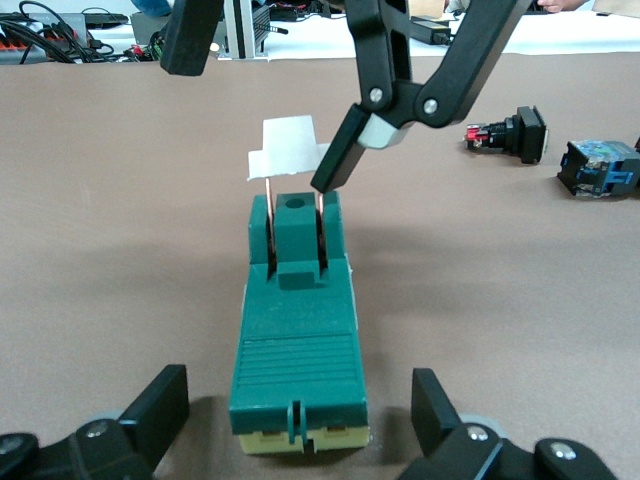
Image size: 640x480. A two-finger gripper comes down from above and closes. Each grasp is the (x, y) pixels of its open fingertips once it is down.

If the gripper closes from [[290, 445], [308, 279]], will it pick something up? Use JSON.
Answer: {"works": false, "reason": "too_narrow"}

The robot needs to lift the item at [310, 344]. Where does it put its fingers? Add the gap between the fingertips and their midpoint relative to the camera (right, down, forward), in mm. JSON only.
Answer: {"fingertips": [[220, 321], [378, 314]], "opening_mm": 66, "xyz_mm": [-10, 31, 162]}

